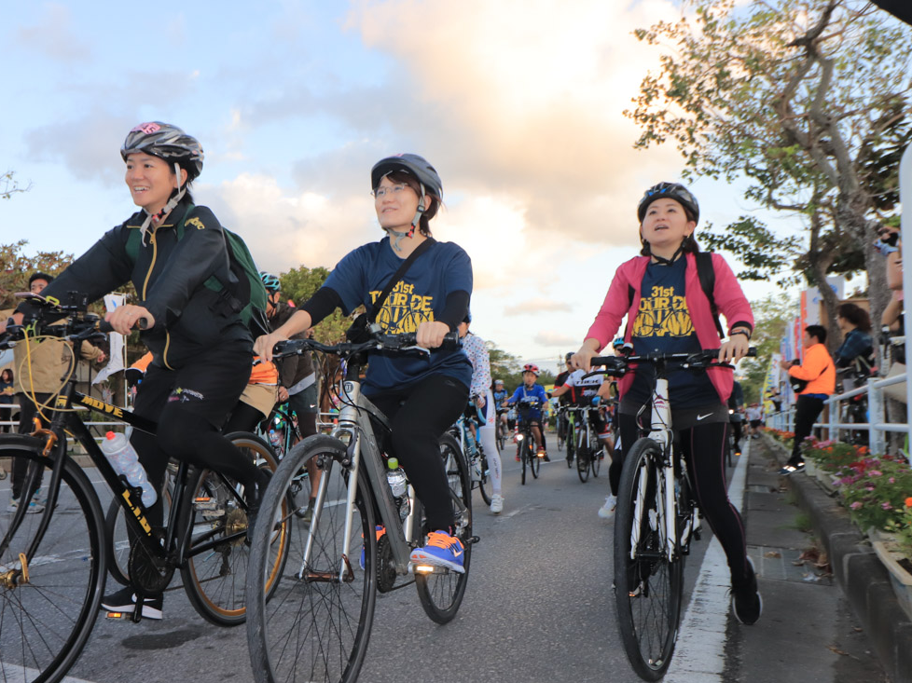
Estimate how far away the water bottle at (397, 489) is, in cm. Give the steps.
Edge pixels: (389, 457), (407, 516)
Physical size ≈ 24.7 cm
Size in the image = √((407 − 389)² + (516 − 457)²) = 62 px
Focal length ≈ 800 px
Distance = focal length × physical size / size in the image = 800 × 24.7 / 62 = 318.7 cm
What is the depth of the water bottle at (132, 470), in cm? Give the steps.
Edge pixels: (107, 432), (150, 506)
Physical size ≈ 32.2 cm
Size in the image = √((150 − 107)² + (506 − 432)²) = 86 px
Distance = focal length × physical size / size in the image = 800 × 32.2 / 86 = 299.5 cm
